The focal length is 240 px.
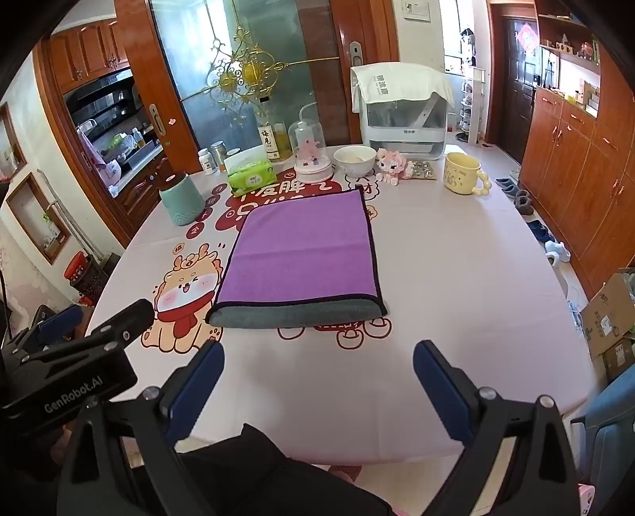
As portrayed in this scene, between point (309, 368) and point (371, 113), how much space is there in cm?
62.2

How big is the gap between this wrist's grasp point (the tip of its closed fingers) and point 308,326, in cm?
23.4

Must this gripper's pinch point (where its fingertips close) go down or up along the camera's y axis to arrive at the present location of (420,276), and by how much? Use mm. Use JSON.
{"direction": "up", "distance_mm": 30}

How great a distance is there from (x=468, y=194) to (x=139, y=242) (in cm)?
96.2

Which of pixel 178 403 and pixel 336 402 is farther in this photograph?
pixel 336 402

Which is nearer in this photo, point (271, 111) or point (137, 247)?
point (137, 247)

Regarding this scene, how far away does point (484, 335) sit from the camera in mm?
300

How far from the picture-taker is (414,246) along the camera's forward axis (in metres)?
0.432

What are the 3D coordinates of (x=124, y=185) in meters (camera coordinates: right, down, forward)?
(-1.296, -0.581, 1.152)

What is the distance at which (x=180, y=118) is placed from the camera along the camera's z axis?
0.681 meters

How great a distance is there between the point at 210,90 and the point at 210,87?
0.034 feet

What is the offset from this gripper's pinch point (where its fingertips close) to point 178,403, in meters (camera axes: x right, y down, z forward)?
(-0.050, 0.009, -0.064)

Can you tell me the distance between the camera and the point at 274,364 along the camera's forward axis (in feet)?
1.094

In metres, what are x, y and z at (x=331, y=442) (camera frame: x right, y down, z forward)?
(0.016, 0.215, 0.253)

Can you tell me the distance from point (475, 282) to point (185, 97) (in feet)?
3.475

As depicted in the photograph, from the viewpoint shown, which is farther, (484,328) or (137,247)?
(137,247)

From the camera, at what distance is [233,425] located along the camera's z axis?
0.279m

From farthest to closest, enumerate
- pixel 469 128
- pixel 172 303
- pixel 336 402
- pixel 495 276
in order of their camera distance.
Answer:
pixel 469 128 > pixel 172 303 > pixel 495 276 > pixel 336 402

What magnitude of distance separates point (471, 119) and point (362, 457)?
3267 millimetres

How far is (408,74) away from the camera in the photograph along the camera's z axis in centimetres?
44.2

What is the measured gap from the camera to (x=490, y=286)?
34.7 centimetres

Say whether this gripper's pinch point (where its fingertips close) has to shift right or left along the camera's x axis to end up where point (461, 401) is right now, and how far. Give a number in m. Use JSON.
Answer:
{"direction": "right", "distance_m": 0.049}

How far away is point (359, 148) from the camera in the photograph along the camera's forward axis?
606 millimetres

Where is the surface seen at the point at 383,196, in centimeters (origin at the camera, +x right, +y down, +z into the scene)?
(15.4, -18.1, 54.1)

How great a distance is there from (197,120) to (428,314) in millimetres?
982

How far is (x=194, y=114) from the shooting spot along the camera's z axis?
0.694 metres

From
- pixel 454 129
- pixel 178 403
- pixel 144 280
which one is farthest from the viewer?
pixel 454 129
